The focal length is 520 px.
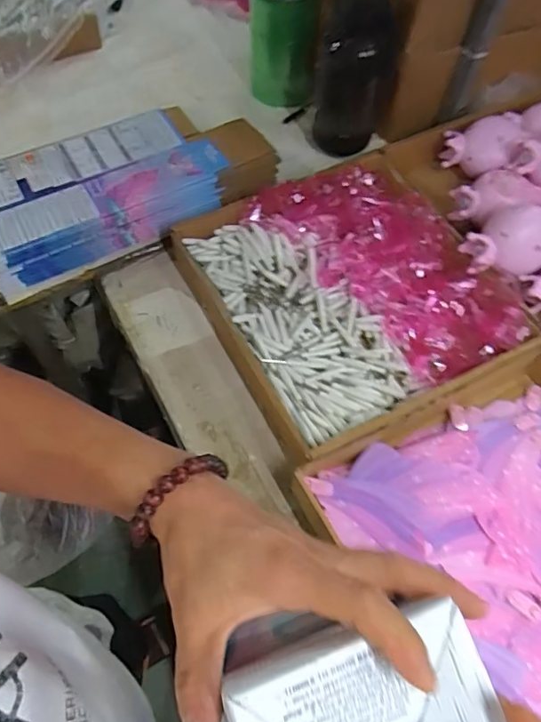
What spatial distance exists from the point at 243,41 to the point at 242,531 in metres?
1.003

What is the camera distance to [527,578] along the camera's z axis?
532mm

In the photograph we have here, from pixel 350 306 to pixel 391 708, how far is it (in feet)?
1.800

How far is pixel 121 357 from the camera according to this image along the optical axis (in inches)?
38.78

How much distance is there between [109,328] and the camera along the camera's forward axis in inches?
36.61

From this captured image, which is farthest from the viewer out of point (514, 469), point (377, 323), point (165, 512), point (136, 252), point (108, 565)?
point (108, 565)

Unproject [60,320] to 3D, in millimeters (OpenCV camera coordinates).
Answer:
(-325, -61, 804)

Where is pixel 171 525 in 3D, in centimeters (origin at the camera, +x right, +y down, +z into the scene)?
(-4.9, 8.2, 25.5)

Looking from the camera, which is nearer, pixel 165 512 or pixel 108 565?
pixel 165 512

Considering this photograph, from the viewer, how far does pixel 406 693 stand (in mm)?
214

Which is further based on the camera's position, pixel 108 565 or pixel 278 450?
pixel 108 565

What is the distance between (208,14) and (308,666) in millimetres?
1201

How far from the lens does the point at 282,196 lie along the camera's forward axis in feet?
2.470

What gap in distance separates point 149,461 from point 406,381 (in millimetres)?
465

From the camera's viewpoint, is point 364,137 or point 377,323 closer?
point 377,323

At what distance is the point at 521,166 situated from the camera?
0.777 metres

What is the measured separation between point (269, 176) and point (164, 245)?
0.187 m

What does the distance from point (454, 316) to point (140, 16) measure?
2.919ft

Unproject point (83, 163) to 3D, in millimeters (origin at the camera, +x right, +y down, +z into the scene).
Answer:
(-272, -284, 770)

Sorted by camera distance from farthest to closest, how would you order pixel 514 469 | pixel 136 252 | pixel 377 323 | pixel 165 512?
pixel 136 252 > pixel 377 323 > pixel 514 469 > pixel 165 512

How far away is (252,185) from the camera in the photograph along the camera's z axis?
796 millimetres

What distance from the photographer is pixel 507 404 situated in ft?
2.202

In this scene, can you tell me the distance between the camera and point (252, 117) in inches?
36.87
